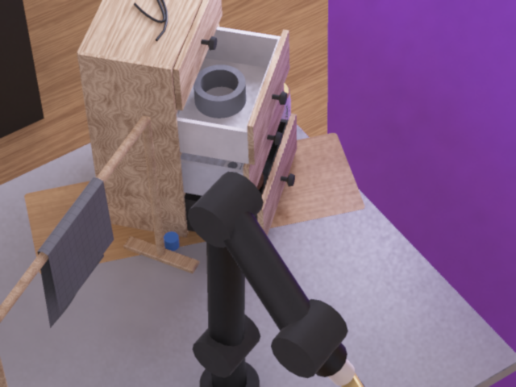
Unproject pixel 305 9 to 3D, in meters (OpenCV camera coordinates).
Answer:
(0.148, -0.568, 4.952)

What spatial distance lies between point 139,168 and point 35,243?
0.298 m

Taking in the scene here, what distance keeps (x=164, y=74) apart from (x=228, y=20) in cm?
198.7

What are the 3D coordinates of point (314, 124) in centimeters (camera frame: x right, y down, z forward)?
(16.3, -19.8, 461.7)

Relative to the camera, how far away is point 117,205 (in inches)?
129.43

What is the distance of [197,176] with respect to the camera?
3174mm

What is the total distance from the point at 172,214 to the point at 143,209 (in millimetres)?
60

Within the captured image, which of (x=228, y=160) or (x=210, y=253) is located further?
(x=228, y=160)

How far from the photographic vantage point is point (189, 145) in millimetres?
3113

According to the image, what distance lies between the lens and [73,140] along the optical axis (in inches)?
181.14

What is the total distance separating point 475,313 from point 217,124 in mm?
631

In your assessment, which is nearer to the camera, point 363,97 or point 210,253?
point 210,253

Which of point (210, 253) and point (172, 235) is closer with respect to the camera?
point (210, 253)

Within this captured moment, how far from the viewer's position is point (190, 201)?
127.74 inches

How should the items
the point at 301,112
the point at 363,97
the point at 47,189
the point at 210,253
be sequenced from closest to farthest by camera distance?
the point at 210,253 → the point at 47,189 → the point at 363,97 → the point at 301,112

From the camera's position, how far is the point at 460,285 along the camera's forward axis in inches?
146.29

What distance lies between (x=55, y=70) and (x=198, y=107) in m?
1.685

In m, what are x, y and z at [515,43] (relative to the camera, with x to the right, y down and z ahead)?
(0.491, -0.285, 3.061)

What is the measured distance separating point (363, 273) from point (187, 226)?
37.5 cm

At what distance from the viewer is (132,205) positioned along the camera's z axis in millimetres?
3273

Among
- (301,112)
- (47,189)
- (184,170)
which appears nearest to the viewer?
(184,170)

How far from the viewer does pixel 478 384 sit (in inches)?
119.69

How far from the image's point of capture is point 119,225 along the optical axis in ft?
10.934
